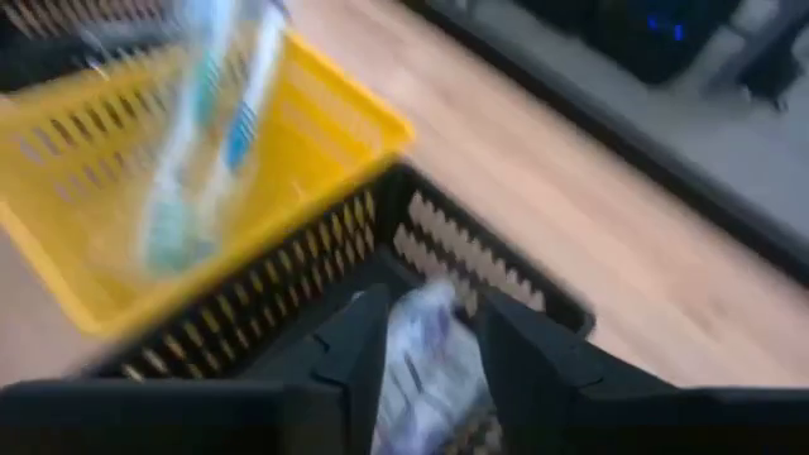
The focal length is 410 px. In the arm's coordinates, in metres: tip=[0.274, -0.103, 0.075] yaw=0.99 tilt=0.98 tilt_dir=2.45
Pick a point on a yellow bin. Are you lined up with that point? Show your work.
Yellow bin: at (80, 125)
Going straight down, the gripper lands at: (396, 380)
Offset right in the picture ≈ -0.151 m
Offset up in the picture ≈ 0.095 m
Picture right, in the arm's axes = (cos(yaw), sin(yaw)) = (cos(0.99), sin(0.99)) = (0.549, 0.836)
Picture up, in the arm's axes = (-sin(yaw), cos(yaw)) = (-0.836, 0.549)
Move = offset right × picture right + offset up × picture up = -0.151 × (0.549, 0.836) + 0.095 × (-0.836, 0.549) = (-0.162, -0.074) m
Goal = tip + move = (0.274, -0.103) + (-0.162, -0.074) = (0.112, -0.177) m
Distance to move = √((-0.162)² + (-0.074)²) = 0.178 m
Lined up (within 0.02 m)? 0.178 ≥ 0.02, so no
